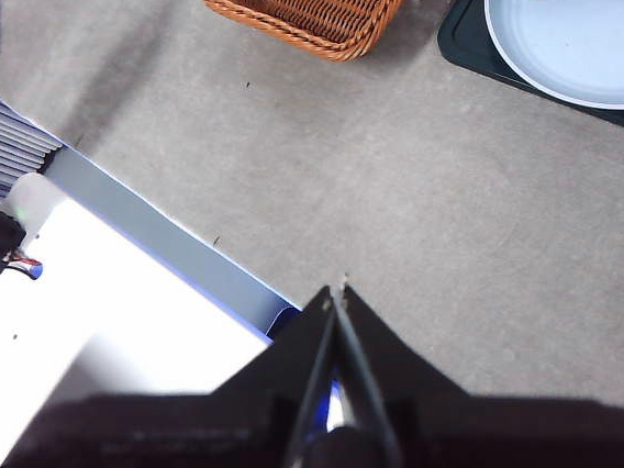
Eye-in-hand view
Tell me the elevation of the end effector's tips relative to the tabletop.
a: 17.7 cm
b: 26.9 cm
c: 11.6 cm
b

